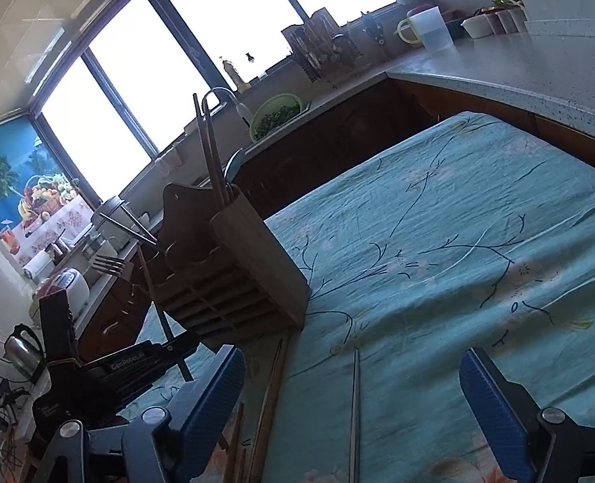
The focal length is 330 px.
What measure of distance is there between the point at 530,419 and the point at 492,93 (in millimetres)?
466

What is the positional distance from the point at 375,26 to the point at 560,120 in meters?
1.316

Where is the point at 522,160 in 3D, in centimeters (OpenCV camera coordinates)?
(23.7, -9.3, 28.2)

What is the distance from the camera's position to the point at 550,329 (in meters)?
0.144

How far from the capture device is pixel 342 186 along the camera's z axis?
1.626 feet

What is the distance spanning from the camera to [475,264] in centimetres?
22.4

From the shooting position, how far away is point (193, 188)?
308 mm

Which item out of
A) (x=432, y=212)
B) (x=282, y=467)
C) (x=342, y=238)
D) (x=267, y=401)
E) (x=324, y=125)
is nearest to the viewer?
(x=282, y=467)

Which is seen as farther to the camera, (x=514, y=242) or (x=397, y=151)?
(x=397, y=151)

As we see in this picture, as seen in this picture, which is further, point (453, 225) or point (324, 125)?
point (324, 125)

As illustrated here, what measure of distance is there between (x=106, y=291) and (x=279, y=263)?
1.184 m

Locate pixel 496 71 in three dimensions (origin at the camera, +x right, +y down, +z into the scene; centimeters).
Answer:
(30.4, -28.2, 39.8)

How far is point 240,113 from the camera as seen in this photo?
1.547 m

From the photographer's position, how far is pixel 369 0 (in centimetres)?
143.3

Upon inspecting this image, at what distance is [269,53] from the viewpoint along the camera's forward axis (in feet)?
5.256

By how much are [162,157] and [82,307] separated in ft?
3.173

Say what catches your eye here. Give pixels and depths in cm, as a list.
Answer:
- thin grey chopstick (354, 454): 16.9 cm
- teal flowered cloth (501, 216): 24.3 cm
- holder (236, 264): 26.9 cm

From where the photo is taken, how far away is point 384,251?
313mm
